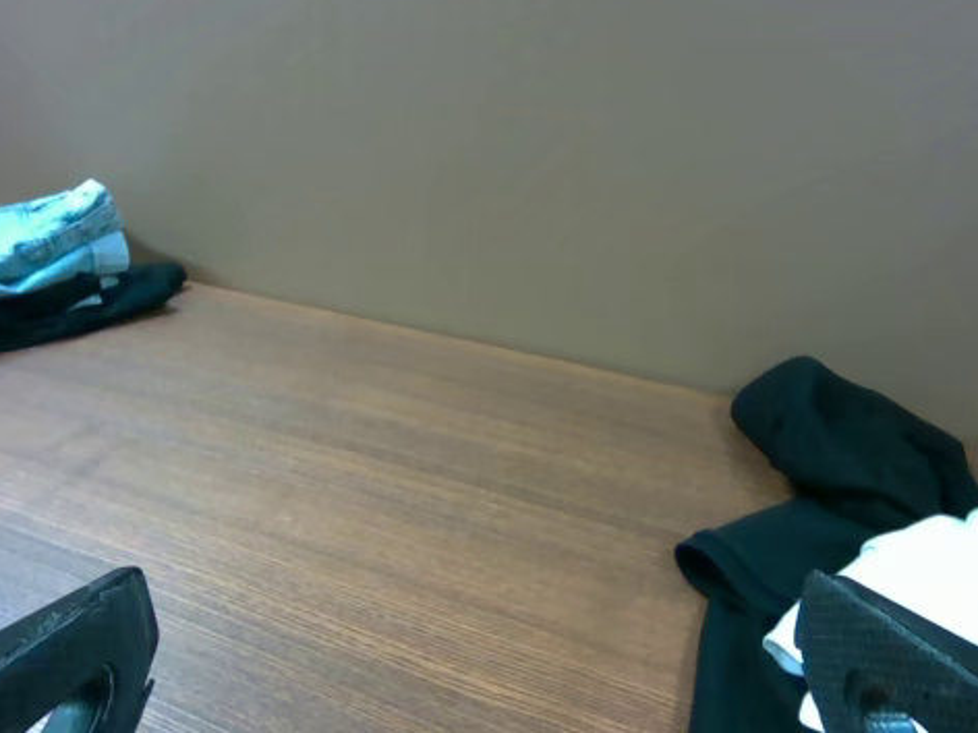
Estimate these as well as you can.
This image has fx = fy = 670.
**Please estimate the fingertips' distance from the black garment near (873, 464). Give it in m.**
0.426 meters

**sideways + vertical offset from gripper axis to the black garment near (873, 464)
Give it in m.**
0.249 meters to the right, 0.174 meters down

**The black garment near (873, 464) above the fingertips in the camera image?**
yes

